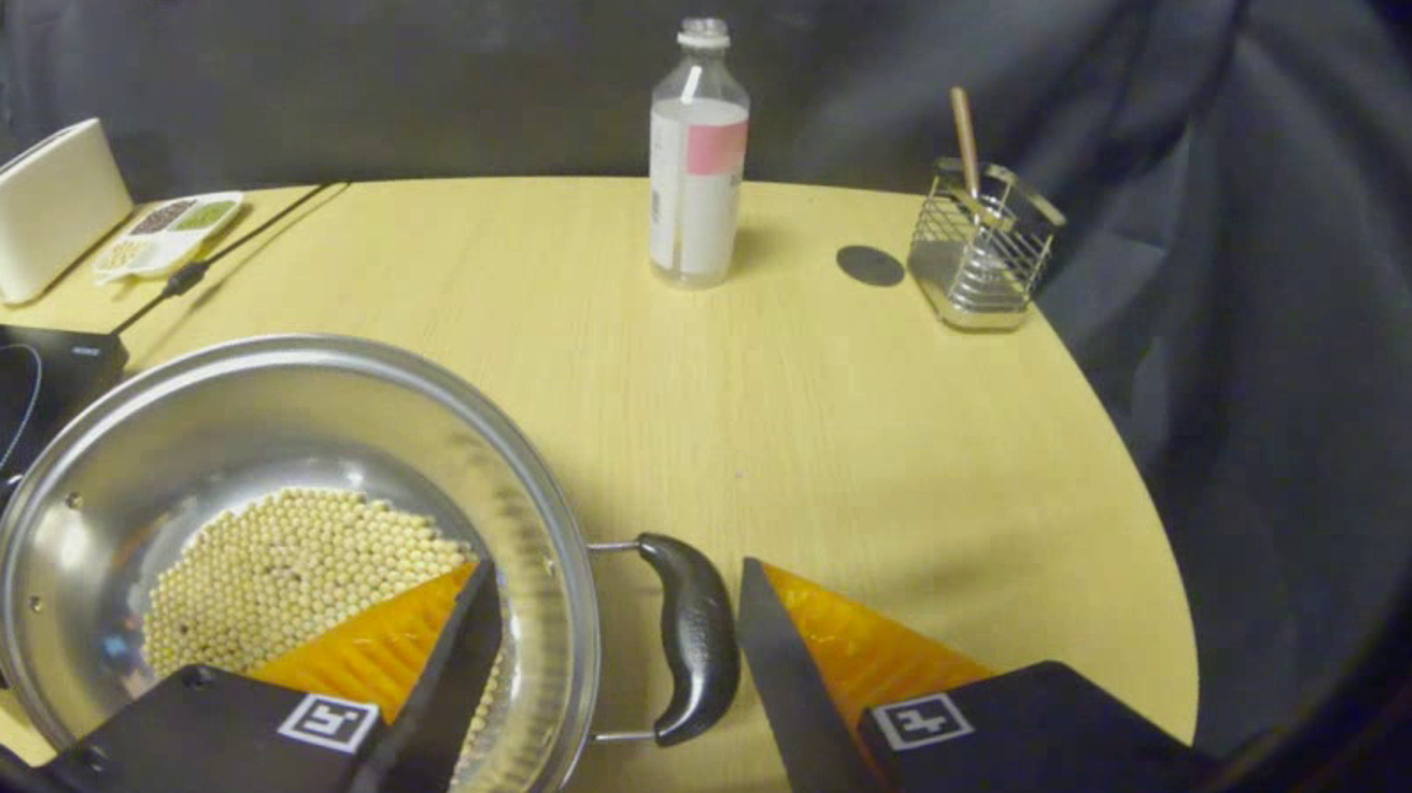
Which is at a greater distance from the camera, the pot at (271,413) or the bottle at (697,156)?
the bottle
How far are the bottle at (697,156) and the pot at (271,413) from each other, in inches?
11.2 inches
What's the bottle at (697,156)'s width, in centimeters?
5.8 centimeters
